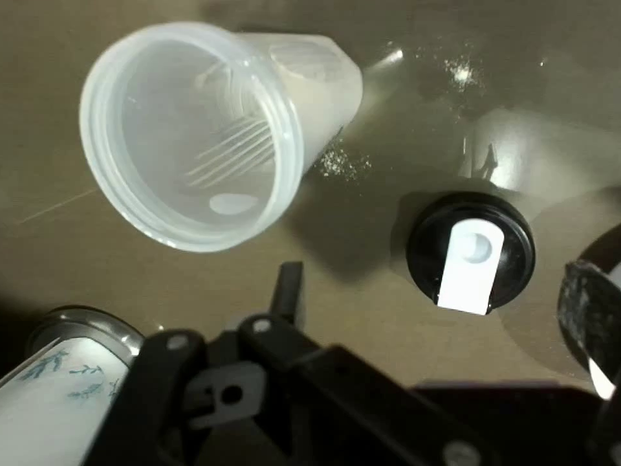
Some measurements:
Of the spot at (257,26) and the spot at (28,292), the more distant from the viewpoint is the spot at (28,292).
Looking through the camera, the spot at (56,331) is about 53.3 centimetres away.
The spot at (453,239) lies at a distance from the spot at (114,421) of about 27.2 centimetres.
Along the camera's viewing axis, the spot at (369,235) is 39.4 centimetres out.
